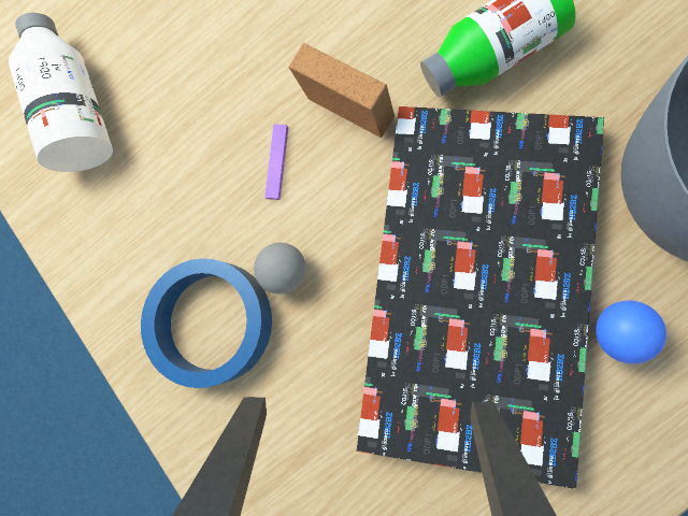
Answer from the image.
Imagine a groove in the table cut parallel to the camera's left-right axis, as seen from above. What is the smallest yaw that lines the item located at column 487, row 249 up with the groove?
About 82°
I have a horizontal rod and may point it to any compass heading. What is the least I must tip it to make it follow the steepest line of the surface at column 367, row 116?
About 90°
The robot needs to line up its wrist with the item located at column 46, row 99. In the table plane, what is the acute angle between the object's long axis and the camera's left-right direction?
About 68°
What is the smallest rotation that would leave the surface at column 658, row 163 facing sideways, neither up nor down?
About 1°
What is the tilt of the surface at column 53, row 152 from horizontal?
About 90°
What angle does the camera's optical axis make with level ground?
About 76°
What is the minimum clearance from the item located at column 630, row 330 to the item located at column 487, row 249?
About 0.5 centimeters
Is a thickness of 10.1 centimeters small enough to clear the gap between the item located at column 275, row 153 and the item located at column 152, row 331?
No
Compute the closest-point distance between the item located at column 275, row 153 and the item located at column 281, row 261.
About 4.2 centimeters
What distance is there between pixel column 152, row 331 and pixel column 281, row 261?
About 12.1 centimeters
